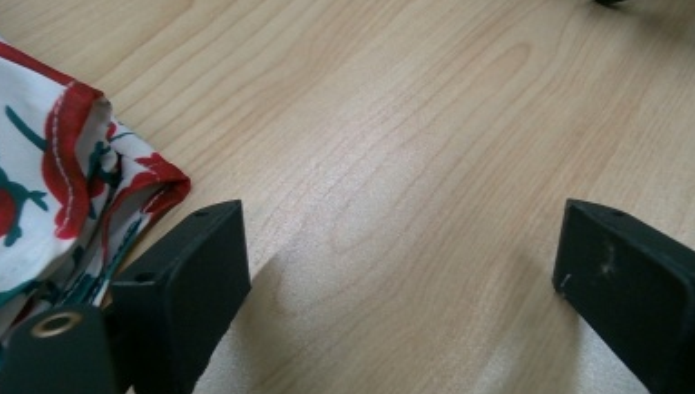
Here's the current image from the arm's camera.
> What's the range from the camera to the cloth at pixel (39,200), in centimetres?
about 9.8cm
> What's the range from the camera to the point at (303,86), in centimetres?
about 13.7cm
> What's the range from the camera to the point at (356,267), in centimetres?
about 10.5cm
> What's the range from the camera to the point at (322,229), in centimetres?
about 11.1cm
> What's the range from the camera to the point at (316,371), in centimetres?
about 9.4cm
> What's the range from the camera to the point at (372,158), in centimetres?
about 12.1cm
